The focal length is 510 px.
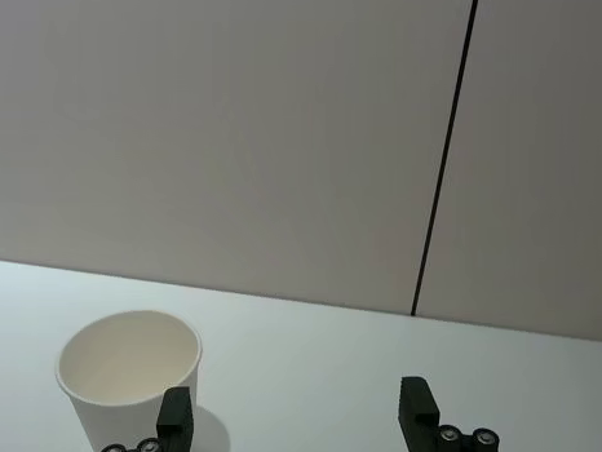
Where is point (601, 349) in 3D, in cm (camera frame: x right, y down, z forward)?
(29.9, 12.3, 50.8)

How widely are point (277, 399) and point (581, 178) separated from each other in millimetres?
322

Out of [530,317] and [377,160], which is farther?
[530,317]

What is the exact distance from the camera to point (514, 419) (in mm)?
430

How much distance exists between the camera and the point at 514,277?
0.50 meters

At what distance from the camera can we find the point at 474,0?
39.3 centimetres

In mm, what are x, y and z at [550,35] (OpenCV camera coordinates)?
(187, -143, 391)

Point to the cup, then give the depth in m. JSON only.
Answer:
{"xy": [128, 385], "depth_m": 0.360}

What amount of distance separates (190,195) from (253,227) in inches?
2.82

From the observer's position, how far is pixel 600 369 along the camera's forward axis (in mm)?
485

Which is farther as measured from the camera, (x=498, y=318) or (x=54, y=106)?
(x=498, y=318)

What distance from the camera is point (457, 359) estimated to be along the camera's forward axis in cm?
48.6

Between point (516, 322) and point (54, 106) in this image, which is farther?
point (516, 322)

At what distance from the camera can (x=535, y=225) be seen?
1.538 feet

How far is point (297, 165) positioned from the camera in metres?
0.48

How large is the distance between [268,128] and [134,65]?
13.1 cm

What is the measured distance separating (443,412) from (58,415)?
323 mm

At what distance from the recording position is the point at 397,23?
0.41 meters
